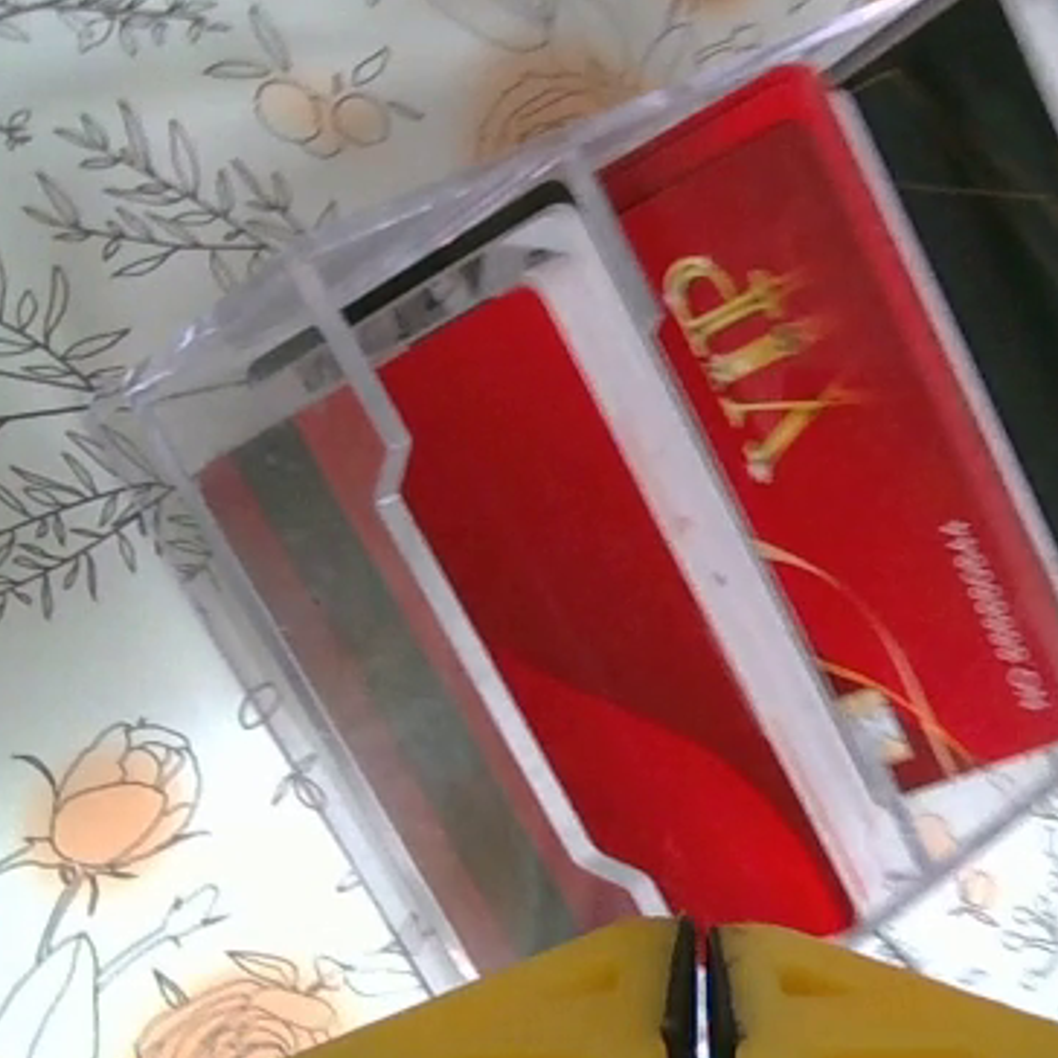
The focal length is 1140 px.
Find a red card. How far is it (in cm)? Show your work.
Position in the image: (829, 402)
Opposite edges: (696, 116), (993, 760)
Size in the image = √((993 - 696)² + (760 - 116)²) = 709 px
Real size ≈ 9.0 cm
Distance from the camera = focal length · real size / size in the image = 1140 · 9.0 / 709 = 14.5 cm
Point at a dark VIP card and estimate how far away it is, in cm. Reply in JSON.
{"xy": [951, 103], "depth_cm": 12.9}
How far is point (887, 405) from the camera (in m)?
0.140
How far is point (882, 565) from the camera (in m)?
0.145
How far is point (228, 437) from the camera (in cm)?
15.4
